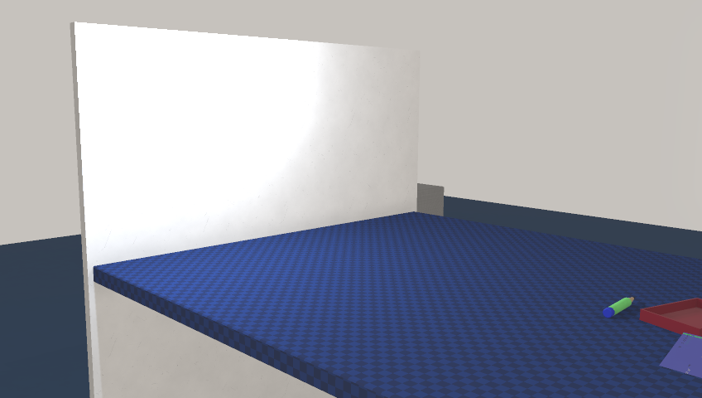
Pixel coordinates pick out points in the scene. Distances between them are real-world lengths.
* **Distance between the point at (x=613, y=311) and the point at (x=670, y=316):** 82 millimetres
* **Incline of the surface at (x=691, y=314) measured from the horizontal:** 0 deg
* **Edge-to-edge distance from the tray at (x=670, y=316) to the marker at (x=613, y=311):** 29 millimetres
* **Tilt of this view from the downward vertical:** 81 deg
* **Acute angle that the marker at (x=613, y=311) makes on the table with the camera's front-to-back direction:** 42 deg
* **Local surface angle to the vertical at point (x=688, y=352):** 69 deg
